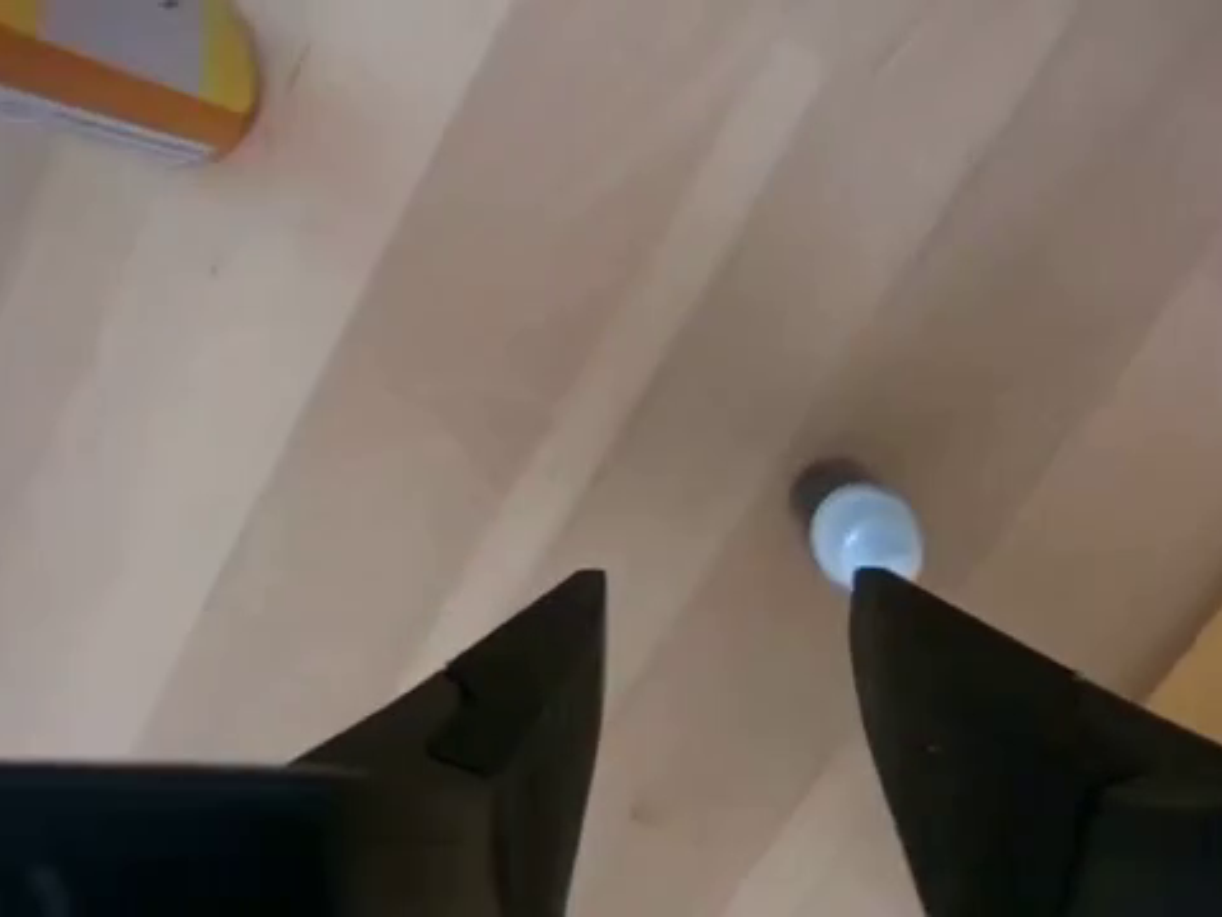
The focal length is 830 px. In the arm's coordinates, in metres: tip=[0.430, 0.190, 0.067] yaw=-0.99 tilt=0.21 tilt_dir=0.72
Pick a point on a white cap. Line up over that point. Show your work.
White cap: at (856, 538)
Spot straight below the gripper: (692, 512)
Offset right in the picture ≈ 0.026 m
Offset up in the picture ≈ 0.002 m
Picture right, in the arm's axes = (cos(yaw), sin(yaw)) = (cos(-0.99), sin(-0.99)) = (0.549, -0.836)
Picture up, in the arm's axes = (-sin(yaw), cos(yaw)) = (0.836, 0.549)
Move = offset right × picture right + offset up × picture up = 0.026 × (0.549, -0.836) + 0.002 × (0.836, 0.549) = (0.016, -0.021) m
Goal = tip + move = (0.430, 0.190) + (0.016, -0.021) = (0.446, 0.169) m
Distance to move = √(0.016² + (-0.021)²) = 0.026 m
Lined up before the move (within 0.02 m)? 0.026 ≥ 0.02, so no
